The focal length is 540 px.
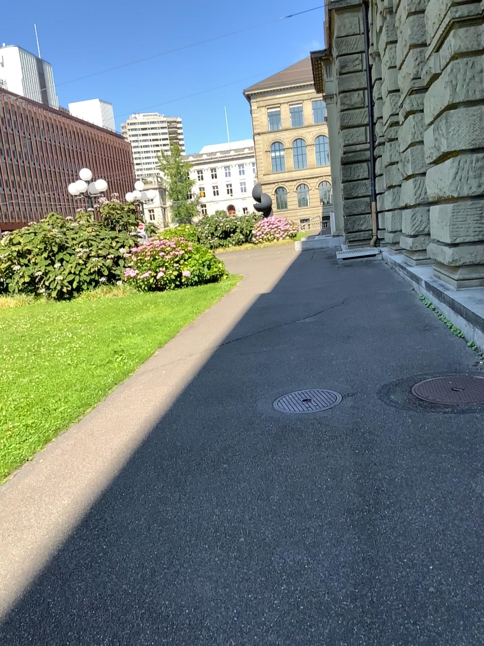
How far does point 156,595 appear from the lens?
7.40ft

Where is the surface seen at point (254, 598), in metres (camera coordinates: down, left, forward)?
(1.14, -0.06, 2.16)

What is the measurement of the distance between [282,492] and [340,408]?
1.32 meters

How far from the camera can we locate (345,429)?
148 inches

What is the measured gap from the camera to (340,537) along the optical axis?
2482 mm

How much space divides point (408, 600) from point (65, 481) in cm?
223

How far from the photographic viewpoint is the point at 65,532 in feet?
9.26

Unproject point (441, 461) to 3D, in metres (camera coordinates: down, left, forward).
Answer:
(0.84, -1.15, 3.08)

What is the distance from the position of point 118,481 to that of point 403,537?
1739mm

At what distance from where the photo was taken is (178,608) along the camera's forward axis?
7.11 feet

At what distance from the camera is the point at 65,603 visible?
2.28m

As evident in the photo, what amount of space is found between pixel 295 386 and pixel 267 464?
1.55m

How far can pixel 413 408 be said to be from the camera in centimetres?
393

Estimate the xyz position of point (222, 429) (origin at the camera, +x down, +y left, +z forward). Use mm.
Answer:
(847, 143, 4023)

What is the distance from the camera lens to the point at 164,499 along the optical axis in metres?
3.04

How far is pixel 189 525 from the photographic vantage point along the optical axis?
9.04ft
